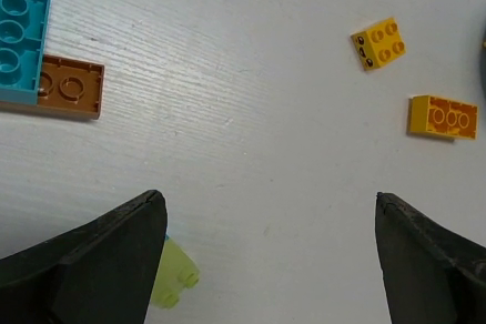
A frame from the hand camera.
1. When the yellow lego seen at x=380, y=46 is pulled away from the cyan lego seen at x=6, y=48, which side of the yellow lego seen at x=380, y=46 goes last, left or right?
Left
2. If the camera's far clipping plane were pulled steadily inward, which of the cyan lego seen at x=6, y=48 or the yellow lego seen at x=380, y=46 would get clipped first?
The yellow lego
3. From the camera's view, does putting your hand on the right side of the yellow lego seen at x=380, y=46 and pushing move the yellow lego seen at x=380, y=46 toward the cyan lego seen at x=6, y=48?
Yes
